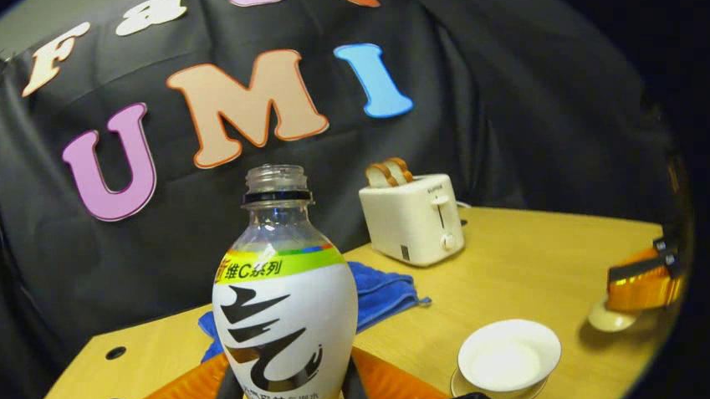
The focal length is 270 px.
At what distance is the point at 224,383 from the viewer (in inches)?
2.89

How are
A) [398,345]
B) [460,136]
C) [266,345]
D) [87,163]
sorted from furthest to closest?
[460,136]
[87,163]
[398,345]
[266,345]

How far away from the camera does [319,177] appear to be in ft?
2.064

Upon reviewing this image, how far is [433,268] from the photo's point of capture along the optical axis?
43.4cm

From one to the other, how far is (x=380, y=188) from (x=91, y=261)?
0.703 m

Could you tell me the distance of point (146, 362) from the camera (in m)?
0.243

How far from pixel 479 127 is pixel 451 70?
0.222m

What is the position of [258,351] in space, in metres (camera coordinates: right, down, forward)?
(-0.029, 0.056, 0.069)

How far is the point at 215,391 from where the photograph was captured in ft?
0.220

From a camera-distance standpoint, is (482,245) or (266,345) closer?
(266,345)

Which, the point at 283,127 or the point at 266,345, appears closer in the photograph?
the point at 266,345

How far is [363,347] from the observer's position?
0.260m

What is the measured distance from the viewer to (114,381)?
0.581 feet

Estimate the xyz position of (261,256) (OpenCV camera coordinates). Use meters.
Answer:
(-0.029, 0.020, 0.079)

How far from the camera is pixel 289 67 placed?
1.989ft

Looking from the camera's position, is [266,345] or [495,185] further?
[495,185]

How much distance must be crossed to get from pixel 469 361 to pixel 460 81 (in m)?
0.845

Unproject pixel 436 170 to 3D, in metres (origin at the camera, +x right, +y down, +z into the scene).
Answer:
(0.247, -0.103, 0.781)

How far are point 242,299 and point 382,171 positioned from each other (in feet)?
1.470

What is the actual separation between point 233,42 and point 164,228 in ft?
1.919

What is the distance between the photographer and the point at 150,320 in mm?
429

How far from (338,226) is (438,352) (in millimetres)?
453

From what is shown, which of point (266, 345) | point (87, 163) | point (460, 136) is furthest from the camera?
point (460, 136)
